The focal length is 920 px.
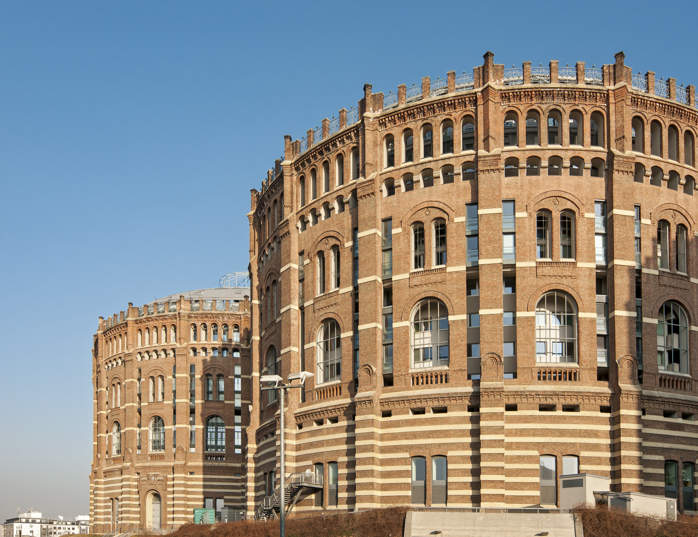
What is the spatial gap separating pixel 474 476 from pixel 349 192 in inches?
857

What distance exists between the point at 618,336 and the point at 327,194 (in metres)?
23.0

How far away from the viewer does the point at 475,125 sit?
2381 inches

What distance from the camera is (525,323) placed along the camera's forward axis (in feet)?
186

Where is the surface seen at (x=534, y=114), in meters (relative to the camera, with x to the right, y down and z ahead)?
(12.17, -10.09, 60.41)

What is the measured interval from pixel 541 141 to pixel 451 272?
1025 cm

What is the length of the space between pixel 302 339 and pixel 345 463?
11.3 meters

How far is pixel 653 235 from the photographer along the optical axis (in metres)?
59.1

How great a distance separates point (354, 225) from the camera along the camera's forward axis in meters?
64.1

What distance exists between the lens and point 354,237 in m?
64.2

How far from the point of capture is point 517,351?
185 feet

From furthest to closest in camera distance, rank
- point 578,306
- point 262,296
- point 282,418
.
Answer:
1. point 262,296
2. point 578,306
3. point 282,418

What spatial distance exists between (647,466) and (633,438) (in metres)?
1.93

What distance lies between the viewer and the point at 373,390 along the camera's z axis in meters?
58.8

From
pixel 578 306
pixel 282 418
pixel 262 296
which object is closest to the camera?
pixel 282 418

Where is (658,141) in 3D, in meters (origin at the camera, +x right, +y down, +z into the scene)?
(20.57, -8.42, 61.25)

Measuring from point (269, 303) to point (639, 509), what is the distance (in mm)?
37299

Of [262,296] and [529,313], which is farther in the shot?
[262,296]

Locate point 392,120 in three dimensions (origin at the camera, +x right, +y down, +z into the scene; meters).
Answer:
(3.00, -10.21, 63.50)

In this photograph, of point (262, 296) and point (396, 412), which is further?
point (262, 296)

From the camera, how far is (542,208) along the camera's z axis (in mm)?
58469

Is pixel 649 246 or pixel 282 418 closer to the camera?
pixel 282 418

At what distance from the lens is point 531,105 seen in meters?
59.9
